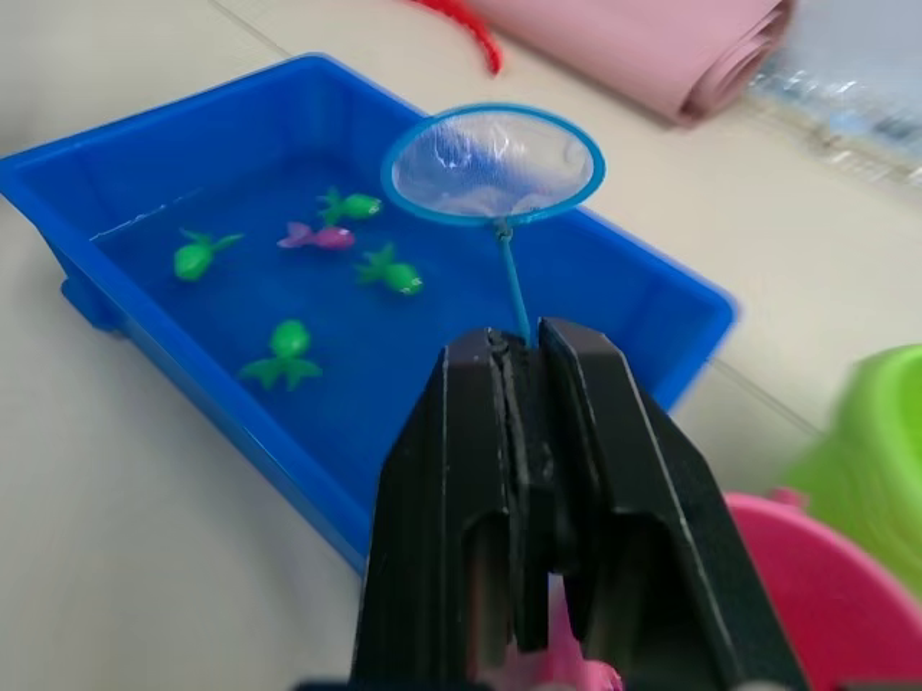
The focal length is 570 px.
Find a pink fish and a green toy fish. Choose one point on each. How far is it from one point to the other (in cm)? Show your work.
Pink fish: at (332, 238), depth ~ 31.2 cm
Green toy fish: at (193, 258), depth ~ 28.9 cm
Gap in the image plane ~ 6.8 cm
Depth gap = 31.2 - 28.9 = 2.3 cm
Straight-line distance = sqrt(gap in the image plane**2 + depth gap**2) = sqrt(6.8**2 + 2.3**2) = 7.2 cm
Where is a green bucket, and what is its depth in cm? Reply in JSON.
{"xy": [882, 411], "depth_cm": 18.7}
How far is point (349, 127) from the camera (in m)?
0.338
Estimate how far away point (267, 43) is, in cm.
50.3
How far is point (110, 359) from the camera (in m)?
0.268
